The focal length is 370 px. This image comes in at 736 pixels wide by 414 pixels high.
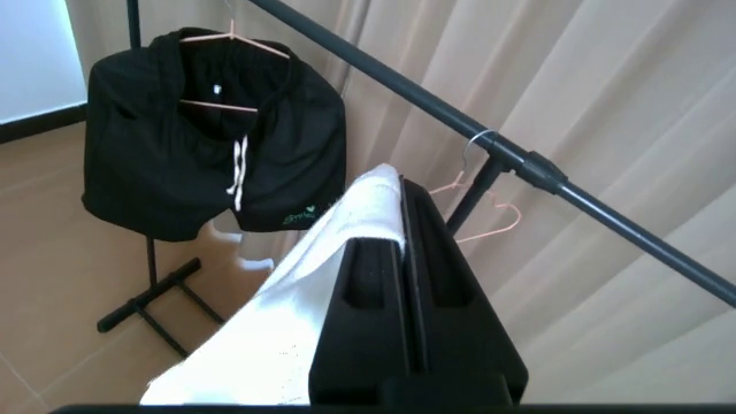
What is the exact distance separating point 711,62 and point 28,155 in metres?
2.32

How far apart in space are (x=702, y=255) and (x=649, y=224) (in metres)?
0.10

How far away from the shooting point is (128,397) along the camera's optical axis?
1.14 m

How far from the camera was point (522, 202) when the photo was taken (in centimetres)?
89.5

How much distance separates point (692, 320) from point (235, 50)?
106.3 centimetres

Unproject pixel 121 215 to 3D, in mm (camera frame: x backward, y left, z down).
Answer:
(-798, 524, 19)

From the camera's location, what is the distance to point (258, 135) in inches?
28.16

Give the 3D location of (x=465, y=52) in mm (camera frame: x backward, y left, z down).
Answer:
(-809, -217, -335)

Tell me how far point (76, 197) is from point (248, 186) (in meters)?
1.26

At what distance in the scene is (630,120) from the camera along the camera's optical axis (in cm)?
68.5

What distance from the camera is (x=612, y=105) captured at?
27.71 inches

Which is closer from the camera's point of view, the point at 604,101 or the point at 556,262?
the point at 604,101

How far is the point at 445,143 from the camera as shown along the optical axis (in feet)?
3.08

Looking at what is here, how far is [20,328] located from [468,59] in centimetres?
156.1

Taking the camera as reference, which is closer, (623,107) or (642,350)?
(623,107)

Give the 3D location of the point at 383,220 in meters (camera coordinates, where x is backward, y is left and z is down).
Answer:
(-0.108, -0.005, 0.004)

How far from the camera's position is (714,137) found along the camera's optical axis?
63.1 centimetres

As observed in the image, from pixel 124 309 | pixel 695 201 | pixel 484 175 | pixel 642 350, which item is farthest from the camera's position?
pixel 124 309

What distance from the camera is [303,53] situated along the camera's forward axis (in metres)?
0.99

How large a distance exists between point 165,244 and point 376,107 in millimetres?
1100

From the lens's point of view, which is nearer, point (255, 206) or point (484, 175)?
point (484, 175)

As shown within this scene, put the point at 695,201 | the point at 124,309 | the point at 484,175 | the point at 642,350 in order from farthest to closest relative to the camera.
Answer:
the point at 124,309 > the point at 642,350 > the point at 695,201 > the point at 484,175

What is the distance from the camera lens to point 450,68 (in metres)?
0.84
